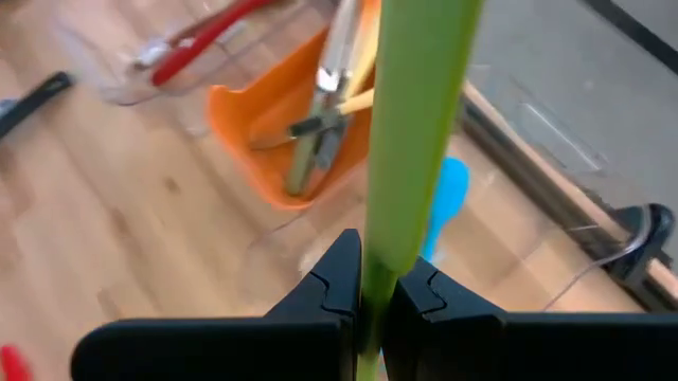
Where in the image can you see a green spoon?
(416, 138)

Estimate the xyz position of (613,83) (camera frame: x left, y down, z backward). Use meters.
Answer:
(-0.980, -0.381, -1.212)

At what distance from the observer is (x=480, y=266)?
1.095ft

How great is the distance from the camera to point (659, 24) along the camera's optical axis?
1.234 m

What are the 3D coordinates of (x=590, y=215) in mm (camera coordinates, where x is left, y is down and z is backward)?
(-234, 23, -317)

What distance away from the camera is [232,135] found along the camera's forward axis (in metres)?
0.326

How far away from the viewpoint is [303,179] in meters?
0.351

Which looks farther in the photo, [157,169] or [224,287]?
[157,169]

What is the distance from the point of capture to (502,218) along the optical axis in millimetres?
342

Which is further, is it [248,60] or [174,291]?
[248,60]

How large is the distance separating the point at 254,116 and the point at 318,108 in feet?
0.244

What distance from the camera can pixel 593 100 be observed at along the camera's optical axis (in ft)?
3.948

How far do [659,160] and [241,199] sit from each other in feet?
4.658

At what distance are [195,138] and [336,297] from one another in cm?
36.8

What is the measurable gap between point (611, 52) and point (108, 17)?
154.0 centimetres

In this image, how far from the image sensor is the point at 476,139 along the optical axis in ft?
1.177

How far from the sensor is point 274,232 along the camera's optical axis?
1.172ft

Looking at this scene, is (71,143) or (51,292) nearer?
(51,292)
